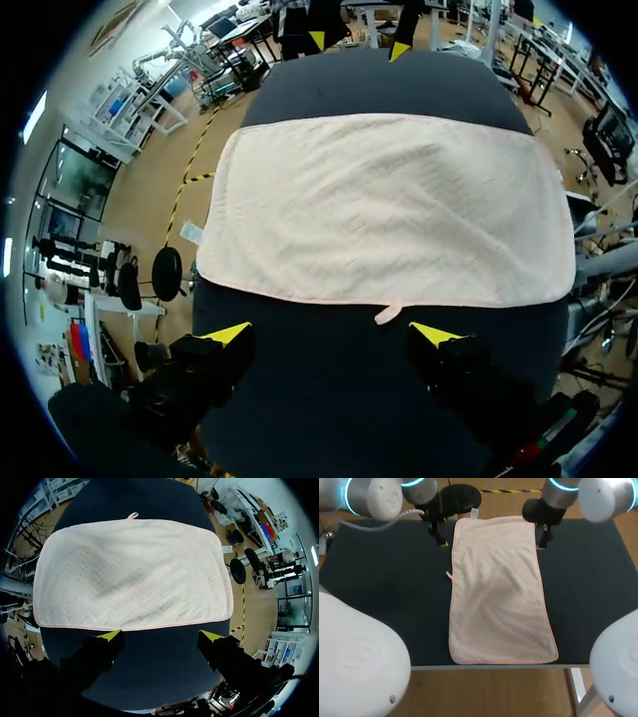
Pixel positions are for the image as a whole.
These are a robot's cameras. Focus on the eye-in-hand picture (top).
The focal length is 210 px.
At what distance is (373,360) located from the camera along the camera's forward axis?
0.233 metres

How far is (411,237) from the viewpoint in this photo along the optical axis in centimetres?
26.4

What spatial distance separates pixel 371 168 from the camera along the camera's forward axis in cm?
29.5

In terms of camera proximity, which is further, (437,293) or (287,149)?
(287,149)

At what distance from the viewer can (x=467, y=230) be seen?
9.50 inches

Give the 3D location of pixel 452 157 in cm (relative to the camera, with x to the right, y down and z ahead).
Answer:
(19.7, -14.1, 26.9)

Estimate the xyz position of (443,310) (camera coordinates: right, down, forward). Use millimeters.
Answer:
(145, 79, 227)

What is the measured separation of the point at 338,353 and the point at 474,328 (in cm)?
18.3

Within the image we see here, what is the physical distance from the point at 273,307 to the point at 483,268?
0.292 metres

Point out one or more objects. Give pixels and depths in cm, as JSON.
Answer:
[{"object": "towel", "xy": [390, 210], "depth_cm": 27.7}]

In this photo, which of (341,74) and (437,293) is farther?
(341,74)

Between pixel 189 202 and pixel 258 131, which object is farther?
pixel 189 202

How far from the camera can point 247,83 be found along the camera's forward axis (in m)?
1.595

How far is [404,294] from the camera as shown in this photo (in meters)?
0.246

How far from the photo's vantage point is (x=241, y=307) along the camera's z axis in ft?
0.959

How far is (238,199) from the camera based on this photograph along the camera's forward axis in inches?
13.46

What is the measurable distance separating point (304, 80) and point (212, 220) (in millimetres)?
402

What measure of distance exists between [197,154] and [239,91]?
0.877 metres
